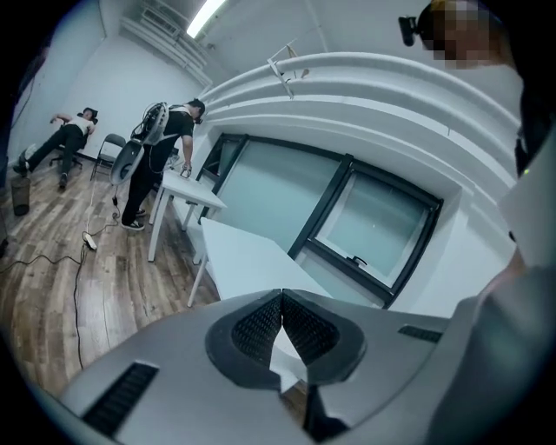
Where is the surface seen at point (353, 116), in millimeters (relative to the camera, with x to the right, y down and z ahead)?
(607, -882, 825)

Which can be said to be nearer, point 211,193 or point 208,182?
point 211,193

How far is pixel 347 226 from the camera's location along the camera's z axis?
1.047 meters

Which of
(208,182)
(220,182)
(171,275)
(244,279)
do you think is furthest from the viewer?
(208,182)

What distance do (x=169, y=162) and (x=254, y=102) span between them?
220.4cm

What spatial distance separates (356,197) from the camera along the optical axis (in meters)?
1.040

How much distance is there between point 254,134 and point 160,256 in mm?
1987

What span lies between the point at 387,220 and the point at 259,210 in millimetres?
1287

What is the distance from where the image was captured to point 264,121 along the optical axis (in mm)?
1342

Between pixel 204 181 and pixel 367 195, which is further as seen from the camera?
pixel 204 181

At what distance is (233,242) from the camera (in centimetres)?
64.8

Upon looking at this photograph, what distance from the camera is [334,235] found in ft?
3.595

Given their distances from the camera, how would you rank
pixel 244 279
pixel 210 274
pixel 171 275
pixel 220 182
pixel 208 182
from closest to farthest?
pixel 244 279 < pixel 171 275 < pixel 210 274 < pixel 220 182 < pixel 208 182

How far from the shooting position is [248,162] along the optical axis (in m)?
1.776

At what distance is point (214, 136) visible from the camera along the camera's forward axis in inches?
86.78

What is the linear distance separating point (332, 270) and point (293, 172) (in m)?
1.068

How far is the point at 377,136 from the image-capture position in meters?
0.726

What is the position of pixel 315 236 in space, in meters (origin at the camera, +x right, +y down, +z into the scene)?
(0.325, 0.124, 1.156)

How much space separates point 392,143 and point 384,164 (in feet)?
0.704

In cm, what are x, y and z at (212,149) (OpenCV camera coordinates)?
(-137.4, -149.7, 230.2)

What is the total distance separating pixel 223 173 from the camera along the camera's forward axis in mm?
1907

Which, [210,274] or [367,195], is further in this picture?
[210,274]

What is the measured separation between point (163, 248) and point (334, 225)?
1787mm
